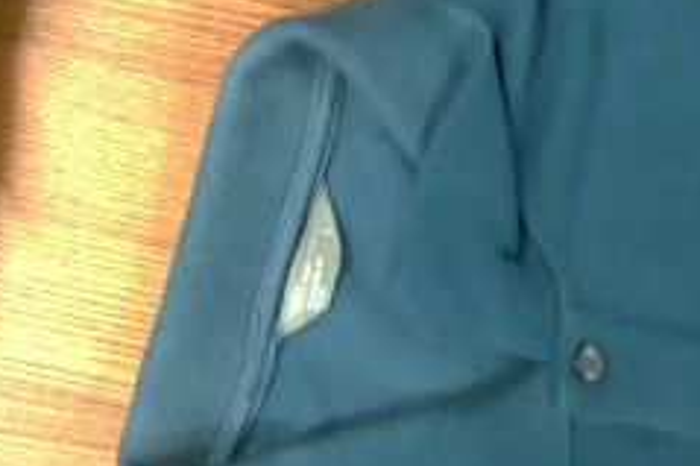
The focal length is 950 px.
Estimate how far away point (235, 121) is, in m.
0.277
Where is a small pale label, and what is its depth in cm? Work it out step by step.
Pixel: (320, 241)
Opposite edges: (300, 327), (330, 208)
Size in the image = sqrt((330 - 300)**2 + (327 - 208)**2) = 123 px
True size ~ 3.9 cm
Depth = focal length * true size / size in the image = 950 * 3.9 / 123 = 30.1 cm
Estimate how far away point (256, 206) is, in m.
0.284
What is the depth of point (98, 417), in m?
0.304
